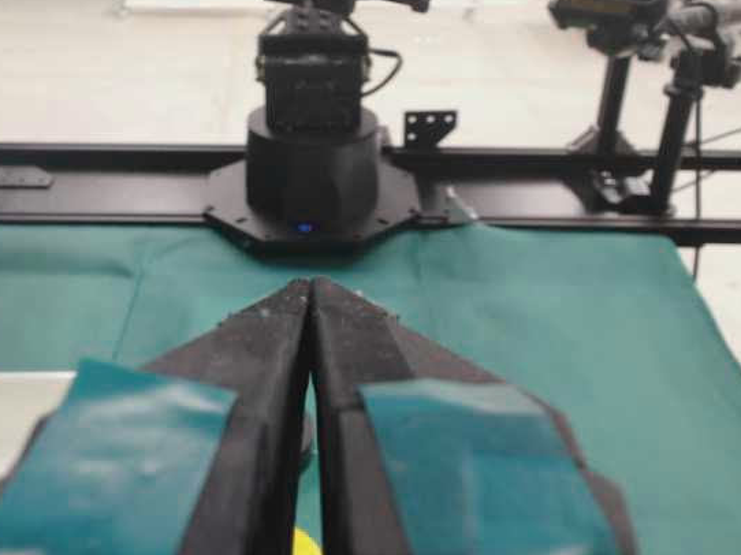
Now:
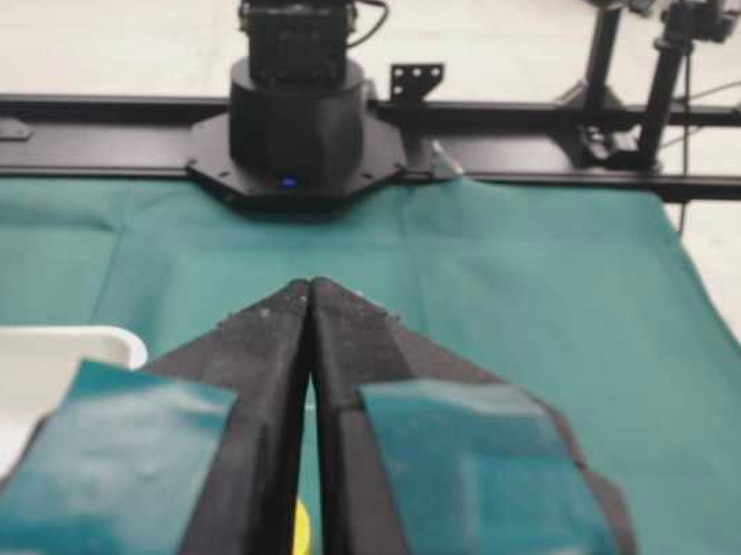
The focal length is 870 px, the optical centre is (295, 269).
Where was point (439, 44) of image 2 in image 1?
[452, 92]
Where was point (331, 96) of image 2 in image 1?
[346, 142]
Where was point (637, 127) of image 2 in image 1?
[649, 172]
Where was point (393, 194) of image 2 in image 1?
[407, 239]
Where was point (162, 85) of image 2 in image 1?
[178, 133]
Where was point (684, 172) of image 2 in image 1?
[696, 216]
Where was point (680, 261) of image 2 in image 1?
[693, 305]
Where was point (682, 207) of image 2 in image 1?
[696, 251]
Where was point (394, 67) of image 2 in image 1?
[408, 114]
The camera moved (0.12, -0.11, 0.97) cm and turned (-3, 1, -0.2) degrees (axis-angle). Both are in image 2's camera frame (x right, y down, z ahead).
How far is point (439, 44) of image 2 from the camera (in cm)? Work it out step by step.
In image 1: (452, 92)
Lens distortion: small
Without the rotation = (452, 92) rotated by (3, -1, 0.2) degrees = (439, 45)
Parallax in y = 45 - 44 = 1 px, too small to triangulate
Depth by eye: about 313.0 cm
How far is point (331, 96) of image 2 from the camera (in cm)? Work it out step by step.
In image 1: (346, 142)
Lens distortion: small
Without the rotation = (346, 142) rotated by (3, -1, 0.2) degrees = (332, 95)
Parallax in x = 332 - 331 = 1 px, too small to triangulate
Depth by eye: about 75.1 cm
